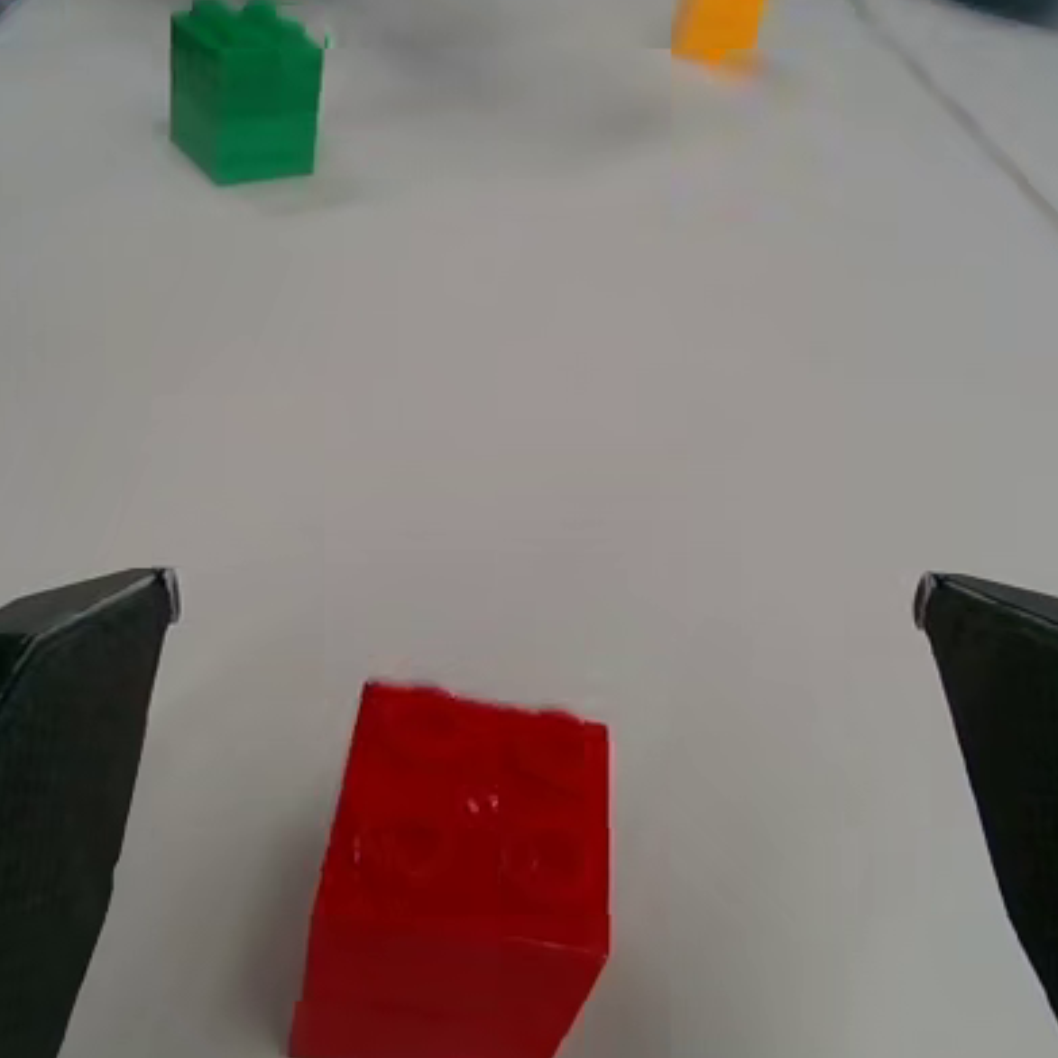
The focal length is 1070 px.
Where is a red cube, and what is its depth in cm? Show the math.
Location: (458, 951)
Endpoints: (324, 866), (606, 915)
Span in the image = √((606 - 324)² + (915 - 866)²) = 286 px
True span ≈ 3.1 cm
Distance = focal length × true span / span in the image = 1070 × 3.1 / 286 = 11.6 cm
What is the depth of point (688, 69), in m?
0.465
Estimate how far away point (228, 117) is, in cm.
28.4
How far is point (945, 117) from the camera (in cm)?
48.9
